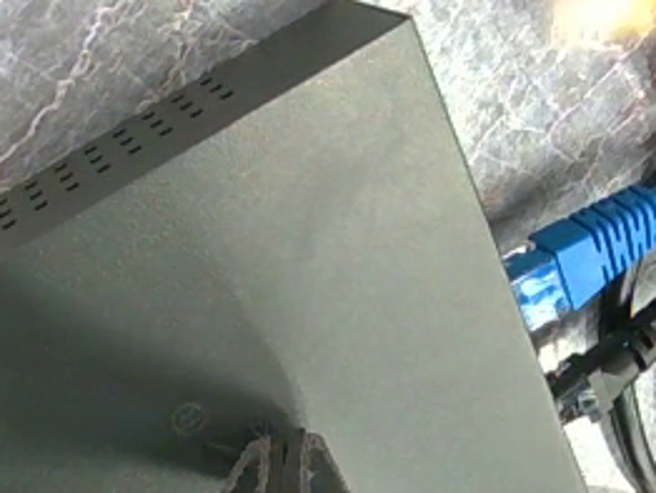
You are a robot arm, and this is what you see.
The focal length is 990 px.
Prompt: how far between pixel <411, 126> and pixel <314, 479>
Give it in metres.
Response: 0.051 metres.

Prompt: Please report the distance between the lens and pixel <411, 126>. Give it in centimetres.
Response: 14.0 centimetres.

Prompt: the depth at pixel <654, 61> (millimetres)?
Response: 185 millimetres.

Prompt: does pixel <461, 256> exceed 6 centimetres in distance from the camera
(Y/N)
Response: Y.

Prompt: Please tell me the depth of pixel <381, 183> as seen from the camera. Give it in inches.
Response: 5.5 inches.

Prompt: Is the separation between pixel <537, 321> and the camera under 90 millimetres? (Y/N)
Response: N.

